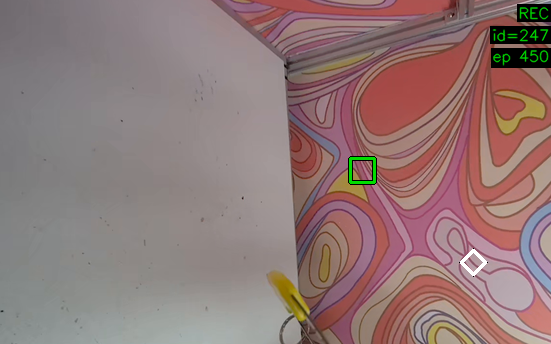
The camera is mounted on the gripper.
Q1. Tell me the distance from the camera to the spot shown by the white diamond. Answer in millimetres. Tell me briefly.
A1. I'd estimate 654 mm.

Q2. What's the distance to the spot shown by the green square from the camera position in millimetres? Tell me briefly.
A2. 821 mm or so.

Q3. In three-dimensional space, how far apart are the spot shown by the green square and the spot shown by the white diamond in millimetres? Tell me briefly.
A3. 331 mm

